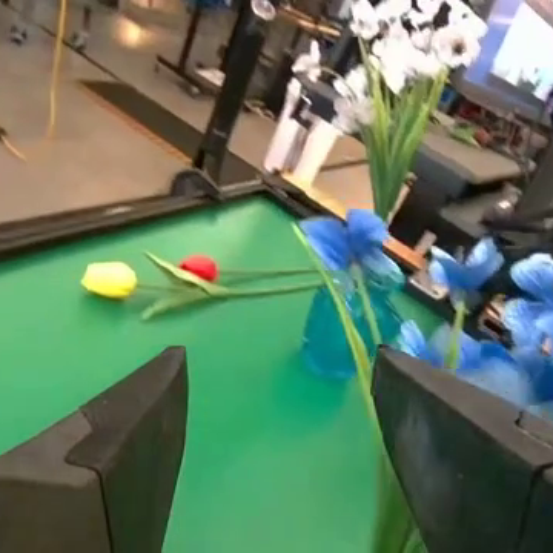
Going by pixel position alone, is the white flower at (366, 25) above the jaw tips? yes
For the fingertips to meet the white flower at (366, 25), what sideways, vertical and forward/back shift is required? 8.9 cm to the right; 11.3 cm up; 34.3 cm forward
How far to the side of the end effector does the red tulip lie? 5.7 cm to the left
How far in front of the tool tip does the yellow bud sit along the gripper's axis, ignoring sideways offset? about 35.2 cm
